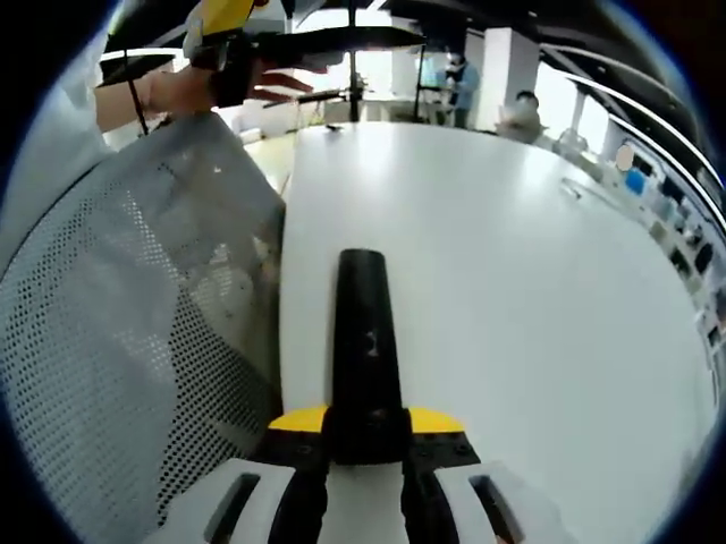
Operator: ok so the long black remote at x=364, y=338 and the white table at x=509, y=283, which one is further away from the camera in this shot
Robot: the white table
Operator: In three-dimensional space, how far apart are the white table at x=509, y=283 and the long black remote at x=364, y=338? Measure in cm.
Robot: 14.7cm
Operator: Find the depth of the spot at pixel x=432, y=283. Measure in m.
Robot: 0.187m
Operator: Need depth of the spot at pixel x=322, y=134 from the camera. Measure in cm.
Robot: 52.2cm
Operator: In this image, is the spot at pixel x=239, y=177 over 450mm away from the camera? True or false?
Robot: false
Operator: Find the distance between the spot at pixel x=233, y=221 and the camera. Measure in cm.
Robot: 18.7cm
